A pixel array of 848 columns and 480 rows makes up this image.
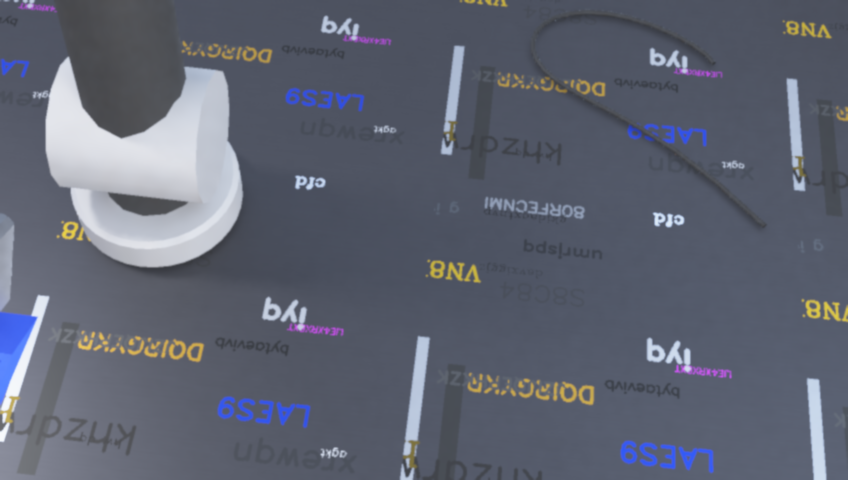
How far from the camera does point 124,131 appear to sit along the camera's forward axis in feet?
2.838

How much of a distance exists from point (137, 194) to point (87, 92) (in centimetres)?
9.7

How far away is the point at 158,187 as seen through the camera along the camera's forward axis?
891 millimetres

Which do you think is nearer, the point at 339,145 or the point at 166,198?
the point at 166,198

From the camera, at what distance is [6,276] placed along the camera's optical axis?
0.475 meters

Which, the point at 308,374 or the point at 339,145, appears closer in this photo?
the point at 308,374

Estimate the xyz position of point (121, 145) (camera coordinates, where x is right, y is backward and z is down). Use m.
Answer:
(-0.217, -0.872, -0.068)

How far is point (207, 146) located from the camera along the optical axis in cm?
90.2

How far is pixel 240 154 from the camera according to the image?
102.7cm

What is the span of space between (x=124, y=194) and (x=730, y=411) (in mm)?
487

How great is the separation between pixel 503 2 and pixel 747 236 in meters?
0.318

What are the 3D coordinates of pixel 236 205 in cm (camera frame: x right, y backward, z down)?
(-15.1, -97.8, -2.8)

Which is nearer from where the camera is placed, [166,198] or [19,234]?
[166,198]

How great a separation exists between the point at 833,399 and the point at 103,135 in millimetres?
575

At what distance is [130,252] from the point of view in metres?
0.945

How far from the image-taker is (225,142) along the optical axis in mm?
961

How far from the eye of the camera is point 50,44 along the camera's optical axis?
1086 millimetres

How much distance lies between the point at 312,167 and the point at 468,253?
6.05 inches

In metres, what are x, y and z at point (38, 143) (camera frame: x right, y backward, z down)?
(-0.326, -1.027, -0.082)

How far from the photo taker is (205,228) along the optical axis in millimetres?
948

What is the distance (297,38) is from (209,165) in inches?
8.91
